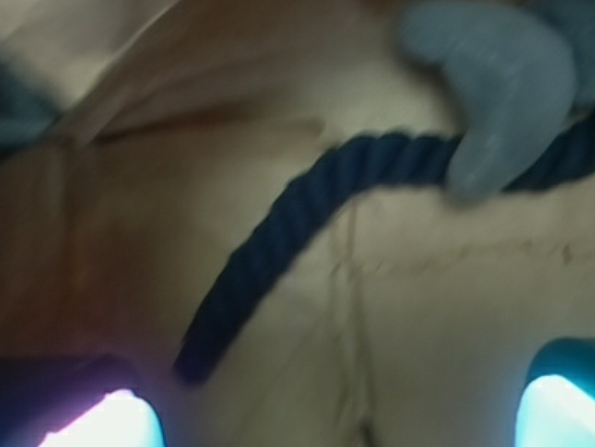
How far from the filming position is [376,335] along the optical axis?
0.17 metres

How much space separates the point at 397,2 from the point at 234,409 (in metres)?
0.15

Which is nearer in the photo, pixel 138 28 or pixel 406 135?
pixel 138 28

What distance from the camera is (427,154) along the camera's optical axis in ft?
0.51

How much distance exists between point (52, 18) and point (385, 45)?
115 mm

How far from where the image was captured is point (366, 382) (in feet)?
0.56

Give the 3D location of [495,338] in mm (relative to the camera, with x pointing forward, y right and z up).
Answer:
(166, 69, -40)

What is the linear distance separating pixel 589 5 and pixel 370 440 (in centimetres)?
15.5

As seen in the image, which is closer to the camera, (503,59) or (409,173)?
(503,59)

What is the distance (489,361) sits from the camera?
16.7 cm

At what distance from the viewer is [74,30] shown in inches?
2.92

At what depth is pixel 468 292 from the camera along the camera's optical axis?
167mm

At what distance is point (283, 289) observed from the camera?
6.87 inches

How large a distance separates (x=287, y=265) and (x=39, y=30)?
0.12m

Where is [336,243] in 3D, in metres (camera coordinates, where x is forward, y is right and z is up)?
(0.171, 0.014, -0.007)

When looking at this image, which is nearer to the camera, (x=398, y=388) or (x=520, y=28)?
(x=520, y=28)

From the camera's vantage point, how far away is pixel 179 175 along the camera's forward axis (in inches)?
6.98

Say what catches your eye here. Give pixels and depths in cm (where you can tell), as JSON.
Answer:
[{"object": "thick twisted navy-blue rope", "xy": [298, 203]}, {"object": "grey plush toy", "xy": [526, 77], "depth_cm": 12.1}]
